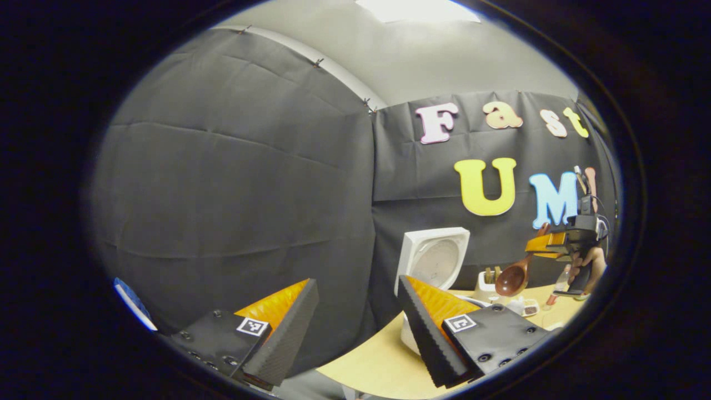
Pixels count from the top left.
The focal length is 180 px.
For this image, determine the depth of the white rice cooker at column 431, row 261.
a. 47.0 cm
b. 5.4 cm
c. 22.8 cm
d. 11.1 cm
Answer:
a
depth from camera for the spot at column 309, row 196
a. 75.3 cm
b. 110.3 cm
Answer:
a
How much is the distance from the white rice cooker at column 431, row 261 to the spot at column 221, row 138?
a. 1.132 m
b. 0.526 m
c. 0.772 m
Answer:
c
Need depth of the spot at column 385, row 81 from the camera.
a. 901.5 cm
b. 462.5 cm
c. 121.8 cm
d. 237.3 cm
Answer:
d
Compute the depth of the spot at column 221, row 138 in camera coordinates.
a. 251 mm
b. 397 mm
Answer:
b
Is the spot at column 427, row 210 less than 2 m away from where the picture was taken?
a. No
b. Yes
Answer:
b
